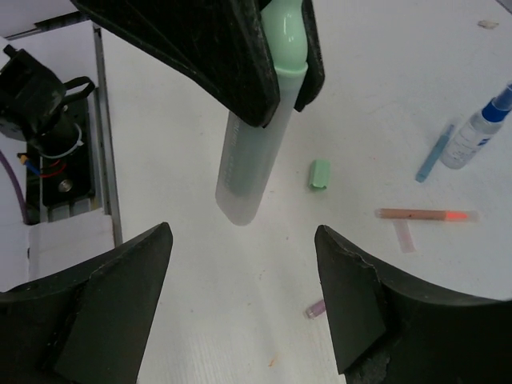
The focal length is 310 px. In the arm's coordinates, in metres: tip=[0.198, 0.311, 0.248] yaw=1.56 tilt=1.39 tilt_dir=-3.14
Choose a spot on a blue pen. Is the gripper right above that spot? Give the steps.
Blue pen: pixel (422, 175)
Going straight down, the gripper lands at: (243, 231)
Error right in the picture: about 0.206 m
Error up in the picture: about 0.162 m
Picture right, in the arm's axes = (cos(yaw), sin(yaw)) = (cos(1.56), sin(1.56)) = (0.011, 1.000)
Picture up, in the arm's axes = (-sin(yaw), cos(yaw)) = (-1.000, 0.011)
Move = error right * picture right + error up * picture up = 0.206 * (0.011, 1.000) + 0.162 * (-1.000, 0.011) = (-0.160, 0.208) m
Goal = tip + move = (0.198, 0.311) + (-0.160, 0.208) = (0.038, 0.519) m
Length of the move = sqrt((-0.160)^2 + 0.208^2) = 0.262 m
Lined up (within 0.02 m)? 0.262 >= 0.02, so no
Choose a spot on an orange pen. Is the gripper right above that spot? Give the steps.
Orange pen: pixel (386, 212)
Going straight down, the gripper lands at: (243, 231)
Error right in the picture: about 0.153 m
Error up in the picture: about 0.112 m
Picture right, in the arm's axes = (cos(yaw), sin(yaw)) = (cos(1.56), sin(1.56)) = (0.011, 1.000)
Picture up, in the arm's axes = (-sin(yaw), cos(yaw)) = (-1.000, 0.011)
Move = error right * picture right + error up * picture up = 0.153 * (0.011, 1.000) + 0.112 * (-1.000, 0.011) = (-0.110, 0.154) m
Goal = tip + move = (0.198, 0.311) + (-0.110, 0.154) = (0.088, 0.465) m
Length of the move = sqrt((-0.110)^2 + 0.154^2) = 0.189 m
Lined up (within 0.02 m)? 0.189 >= 0.02, so no
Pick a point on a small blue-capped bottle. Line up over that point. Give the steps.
Small blue-capped bottle: pixel (482, 126)
Going straight down, the gripper lands at: (243, 231)
Error right in the picture: about 0.246 m
Error up in the picture: about 0.177 m
Picture right, in the arm's axes = (cos(yaw), sin(yaw)) = (cos(1.56), sin(1.56)) = (0.011, 1.000)
Picture up, in the arm's axes = (-sin(yaw), cos(yaw)) = (-1.000, 0.011)
Move = error right * picture right + error up * picture up = 0.246 * (0.011, 1.000) + 0.177 * (-1.000, 0.011) = (-0.174, 0.248) m
Goal = tip + move = (0.198, 0.311) + (-0.174, 0.248) = (0.024, 0.559) m
Length of the move = sqrt((-0.174)^2 + 0.248^2) = 0.303 m
Lined up already (within 0.02 m)? 0.303 >= 0.02, so no
